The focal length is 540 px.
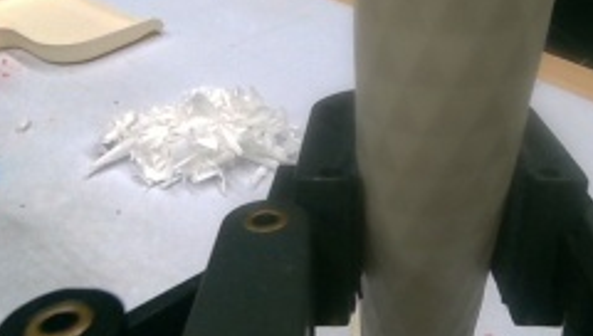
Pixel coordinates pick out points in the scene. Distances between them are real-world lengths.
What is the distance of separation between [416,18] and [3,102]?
42.9cm

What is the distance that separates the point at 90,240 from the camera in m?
0.316

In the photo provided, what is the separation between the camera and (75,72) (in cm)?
45.7

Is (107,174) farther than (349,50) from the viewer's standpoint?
No

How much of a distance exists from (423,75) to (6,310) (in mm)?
279

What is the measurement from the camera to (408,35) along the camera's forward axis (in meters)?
0.060

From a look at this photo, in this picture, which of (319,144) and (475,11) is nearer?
(475,11)

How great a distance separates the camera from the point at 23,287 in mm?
294

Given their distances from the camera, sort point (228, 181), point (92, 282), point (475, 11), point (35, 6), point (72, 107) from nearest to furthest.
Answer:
point (475, 11), point (92, 282), point (228, 181), point (72, 107), point (35, 6)

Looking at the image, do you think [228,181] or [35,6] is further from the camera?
[35,6]

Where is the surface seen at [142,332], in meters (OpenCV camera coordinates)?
(-0.018, 0.019, 0.069)

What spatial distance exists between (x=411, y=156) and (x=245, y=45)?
443mm

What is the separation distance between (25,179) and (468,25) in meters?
0.351

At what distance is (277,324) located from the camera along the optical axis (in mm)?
57

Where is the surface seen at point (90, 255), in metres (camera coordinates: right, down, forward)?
(-0.107, 0.045, 0.308)

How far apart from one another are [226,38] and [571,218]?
464 mm

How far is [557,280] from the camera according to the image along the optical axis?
7.6cm

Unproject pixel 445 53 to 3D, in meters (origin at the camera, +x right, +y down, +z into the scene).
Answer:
(0.017, -0.013, 0.060)

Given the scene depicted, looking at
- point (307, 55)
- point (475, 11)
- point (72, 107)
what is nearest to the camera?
point (475, 11)

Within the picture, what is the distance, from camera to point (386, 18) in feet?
0.200

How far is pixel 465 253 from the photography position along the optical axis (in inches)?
3.14

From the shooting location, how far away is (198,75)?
455 millimetres

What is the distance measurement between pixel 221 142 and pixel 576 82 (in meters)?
0.349
